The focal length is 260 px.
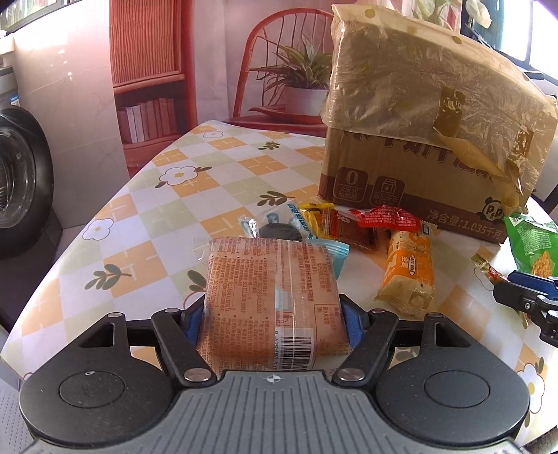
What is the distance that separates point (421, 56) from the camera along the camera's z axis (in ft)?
0.563

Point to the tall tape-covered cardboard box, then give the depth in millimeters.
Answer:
(419, 140), 225 millimeters

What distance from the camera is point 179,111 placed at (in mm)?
579

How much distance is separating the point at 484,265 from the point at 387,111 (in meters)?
0.216

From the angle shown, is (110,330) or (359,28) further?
(359,28)

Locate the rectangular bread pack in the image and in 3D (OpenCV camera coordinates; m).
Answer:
[270,307], at (-0.002, 0.035, 0.123)

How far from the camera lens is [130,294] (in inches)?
7.61

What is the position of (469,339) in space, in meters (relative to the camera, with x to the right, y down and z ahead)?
(0.068, 0.036, 0.066)

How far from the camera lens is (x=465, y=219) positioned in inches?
10.45

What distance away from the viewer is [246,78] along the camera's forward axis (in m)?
0.597

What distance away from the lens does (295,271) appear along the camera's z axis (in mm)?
139

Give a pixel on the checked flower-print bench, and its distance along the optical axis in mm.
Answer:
(167,217), 274 mm

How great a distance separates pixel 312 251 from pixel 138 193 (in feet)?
0.866

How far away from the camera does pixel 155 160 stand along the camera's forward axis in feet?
1.269

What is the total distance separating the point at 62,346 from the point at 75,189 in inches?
41.40

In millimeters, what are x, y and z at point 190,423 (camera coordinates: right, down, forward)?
(-18, 39, 43)

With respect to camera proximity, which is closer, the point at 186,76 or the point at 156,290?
the point at 156,290

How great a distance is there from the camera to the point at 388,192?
277mm

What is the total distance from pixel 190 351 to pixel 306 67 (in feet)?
2.484

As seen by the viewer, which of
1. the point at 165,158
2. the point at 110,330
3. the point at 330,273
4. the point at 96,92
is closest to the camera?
the point at 110,330
